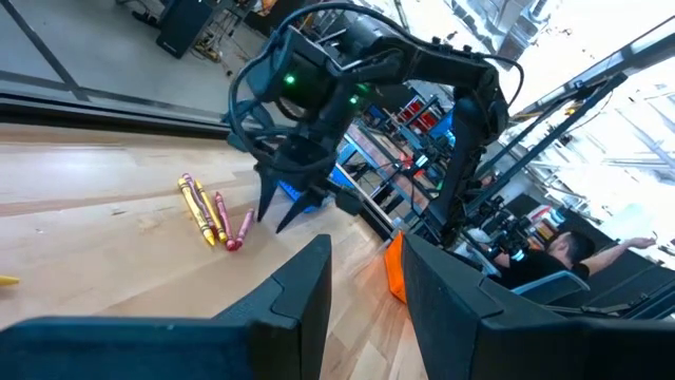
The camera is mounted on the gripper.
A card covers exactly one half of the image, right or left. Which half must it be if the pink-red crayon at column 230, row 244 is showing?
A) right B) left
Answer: A
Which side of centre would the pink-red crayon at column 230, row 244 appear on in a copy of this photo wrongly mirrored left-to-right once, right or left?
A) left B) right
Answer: B
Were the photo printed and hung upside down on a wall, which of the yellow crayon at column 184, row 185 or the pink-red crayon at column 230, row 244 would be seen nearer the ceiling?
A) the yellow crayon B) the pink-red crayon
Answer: B
